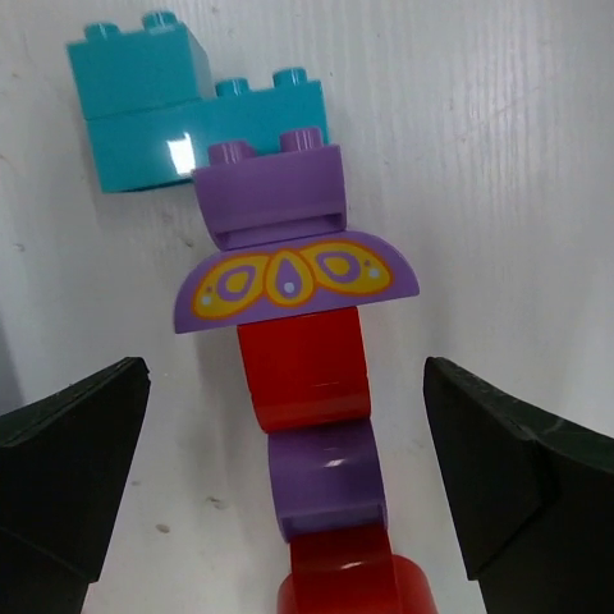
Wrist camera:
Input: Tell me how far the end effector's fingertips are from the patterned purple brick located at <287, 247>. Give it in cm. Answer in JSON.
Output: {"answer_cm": 4.2}
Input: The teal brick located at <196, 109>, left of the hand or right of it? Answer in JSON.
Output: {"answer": "left"}
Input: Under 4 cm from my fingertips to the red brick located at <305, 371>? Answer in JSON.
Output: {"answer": true}
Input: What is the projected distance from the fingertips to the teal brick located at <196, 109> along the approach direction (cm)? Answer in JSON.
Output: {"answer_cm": 4.3}
